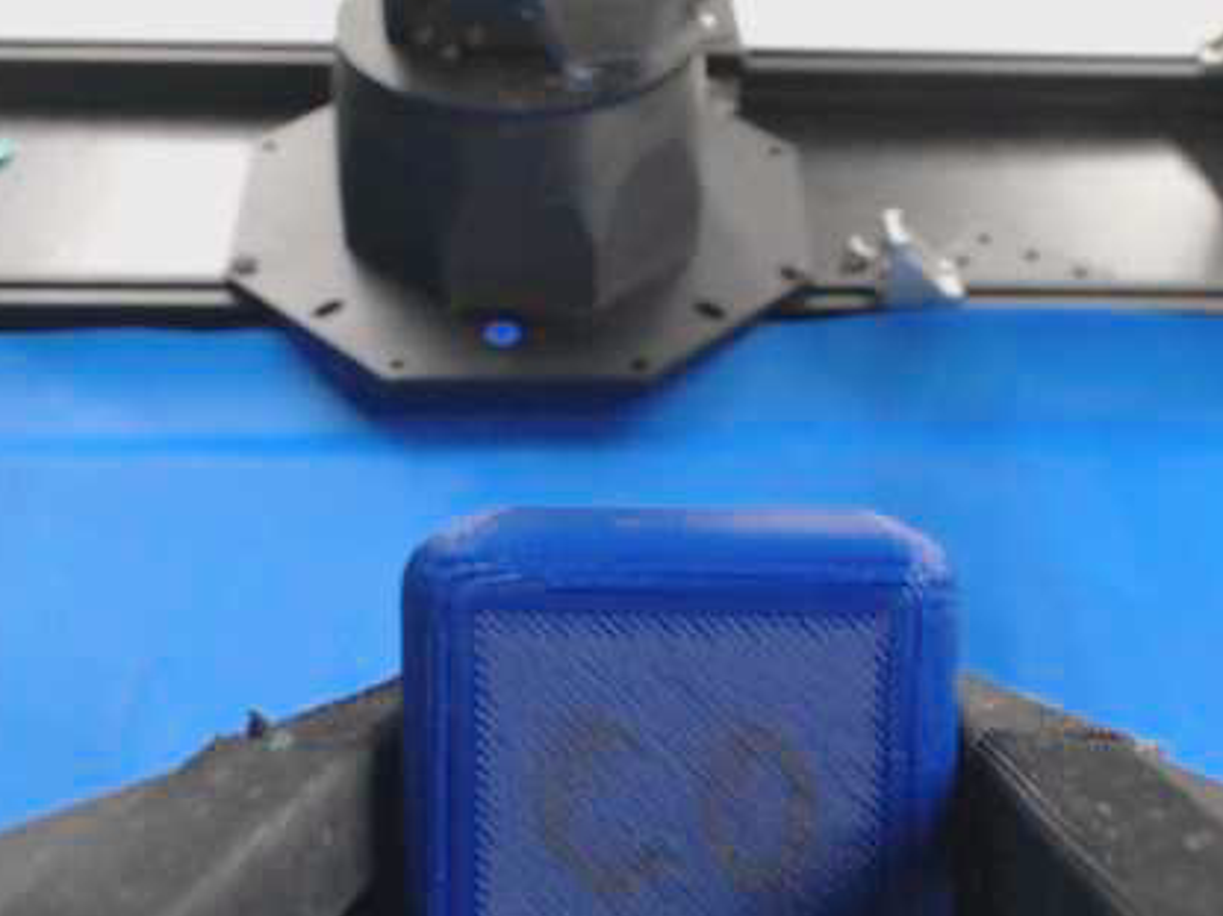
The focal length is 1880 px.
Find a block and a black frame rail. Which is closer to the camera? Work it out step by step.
Block: at (679, 820), depth ≈ 14.0 cm
Black frame rail: at (42, 86), depth ≈ 75.6 cm
Comparison: 14.0 < 75.6
Closer: block
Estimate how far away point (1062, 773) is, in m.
0.129
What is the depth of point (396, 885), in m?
0.155
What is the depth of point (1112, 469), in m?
0.616
